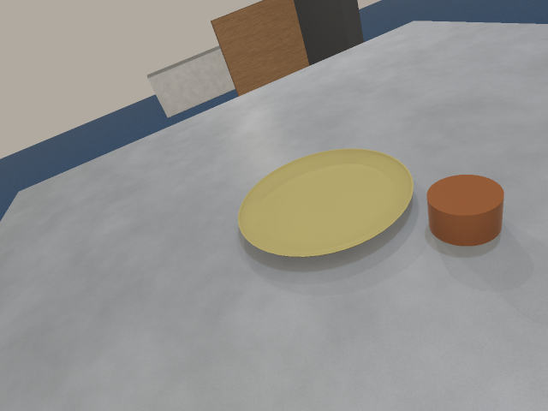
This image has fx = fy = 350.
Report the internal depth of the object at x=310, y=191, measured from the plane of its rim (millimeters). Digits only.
8

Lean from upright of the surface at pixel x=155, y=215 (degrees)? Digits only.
90

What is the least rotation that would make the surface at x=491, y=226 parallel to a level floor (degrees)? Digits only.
90

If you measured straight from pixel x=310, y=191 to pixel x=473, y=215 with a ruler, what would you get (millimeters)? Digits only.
129

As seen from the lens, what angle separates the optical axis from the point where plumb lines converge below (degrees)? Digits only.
57

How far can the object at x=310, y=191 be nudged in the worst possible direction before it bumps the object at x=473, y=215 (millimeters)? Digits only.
13

